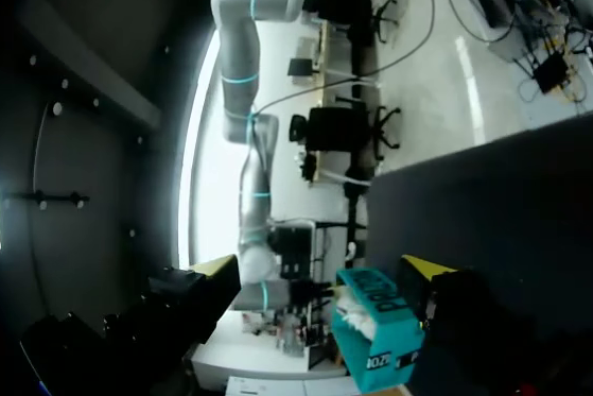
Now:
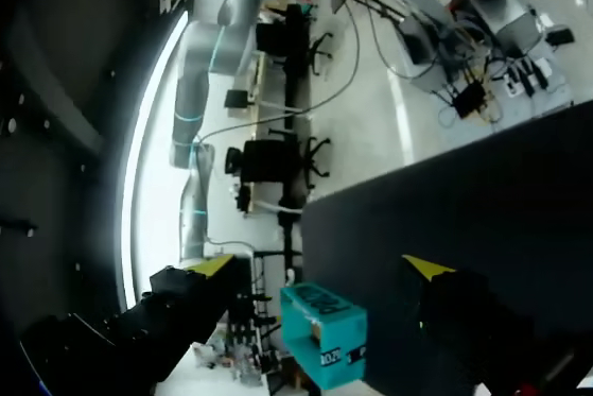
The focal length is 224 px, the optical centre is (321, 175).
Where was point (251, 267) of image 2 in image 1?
[312, 237]
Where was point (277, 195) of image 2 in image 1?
[344, 165]
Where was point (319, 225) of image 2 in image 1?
[385, 202]
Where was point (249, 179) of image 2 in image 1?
[315, 148]
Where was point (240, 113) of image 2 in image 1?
[305, 80]
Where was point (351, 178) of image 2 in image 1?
[422, 153]
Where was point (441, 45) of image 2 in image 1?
[518, 7]
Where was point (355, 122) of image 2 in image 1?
[428, 91]
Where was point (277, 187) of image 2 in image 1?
[344, 156]
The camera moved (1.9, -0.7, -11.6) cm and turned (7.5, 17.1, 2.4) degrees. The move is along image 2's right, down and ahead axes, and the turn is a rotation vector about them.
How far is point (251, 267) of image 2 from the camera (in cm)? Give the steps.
Match in image 1: (312, 237)
Lens distortion: too large to triangulate
Estimated depth ≈ 253.5 cm
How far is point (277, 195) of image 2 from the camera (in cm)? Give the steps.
Match in image 1: (344, 165)
Lens distortion: small
Corrected for the turn = (344, 165) rotated by (-7.5, -17.1, -2.4) degrees = (277, 195)
Shift in x = 277 - 277 = 0 px, too small to triangulate
Estimated depth ≈ 342.2 cm
